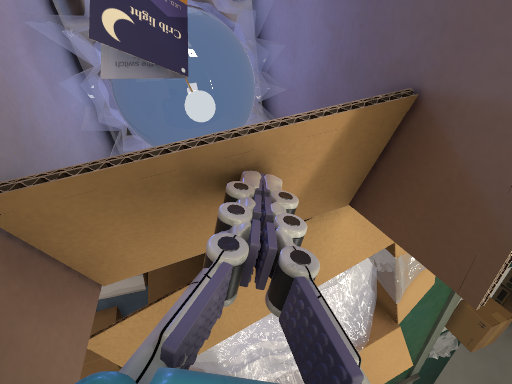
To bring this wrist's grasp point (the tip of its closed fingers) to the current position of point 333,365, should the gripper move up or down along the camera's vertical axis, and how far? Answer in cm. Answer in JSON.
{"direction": "down", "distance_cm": 3.8}

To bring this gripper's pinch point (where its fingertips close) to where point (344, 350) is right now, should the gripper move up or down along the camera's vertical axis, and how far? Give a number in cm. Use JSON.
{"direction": "down", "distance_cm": 3.4}

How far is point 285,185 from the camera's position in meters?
0.190

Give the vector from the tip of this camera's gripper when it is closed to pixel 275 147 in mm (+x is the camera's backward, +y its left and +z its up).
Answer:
(-1, -10, 31)

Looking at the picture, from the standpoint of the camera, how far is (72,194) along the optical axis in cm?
12.4

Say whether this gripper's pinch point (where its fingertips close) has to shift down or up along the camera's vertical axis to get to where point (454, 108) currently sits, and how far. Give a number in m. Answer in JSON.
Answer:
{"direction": "up", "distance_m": 0.052}

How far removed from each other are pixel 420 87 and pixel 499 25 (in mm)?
45

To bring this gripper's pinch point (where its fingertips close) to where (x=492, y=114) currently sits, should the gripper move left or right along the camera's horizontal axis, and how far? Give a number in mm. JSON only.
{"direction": "right", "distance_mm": 115}

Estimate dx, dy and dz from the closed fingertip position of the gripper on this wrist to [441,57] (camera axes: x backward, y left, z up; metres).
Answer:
(0.007, -0.100, 0.079)

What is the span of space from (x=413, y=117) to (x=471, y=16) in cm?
5.7

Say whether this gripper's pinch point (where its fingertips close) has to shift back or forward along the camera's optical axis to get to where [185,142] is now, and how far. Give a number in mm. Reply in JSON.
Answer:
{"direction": "back", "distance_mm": 19}

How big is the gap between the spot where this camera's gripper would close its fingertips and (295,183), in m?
0.052

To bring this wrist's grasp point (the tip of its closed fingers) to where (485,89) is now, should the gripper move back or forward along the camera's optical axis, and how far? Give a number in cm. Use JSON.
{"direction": "back", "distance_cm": 2.2}

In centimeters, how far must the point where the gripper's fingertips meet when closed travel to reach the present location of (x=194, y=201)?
4.3

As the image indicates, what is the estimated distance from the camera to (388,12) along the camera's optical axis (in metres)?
0.165

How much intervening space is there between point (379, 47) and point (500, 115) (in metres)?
0.089

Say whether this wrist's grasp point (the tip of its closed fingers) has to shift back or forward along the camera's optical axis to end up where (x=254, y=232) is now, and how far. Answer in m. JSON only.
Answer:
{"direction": "back", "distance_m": 0.048}

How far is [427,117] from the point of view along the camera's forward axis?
160mm

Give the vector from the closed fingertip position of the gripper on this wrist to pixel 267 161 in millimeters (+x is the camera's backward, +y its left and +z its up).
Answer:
(-9, -6, 24)

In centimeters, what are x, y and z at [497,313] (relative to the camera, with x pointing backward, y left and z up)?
(-123.2, -114.5, -57.6)
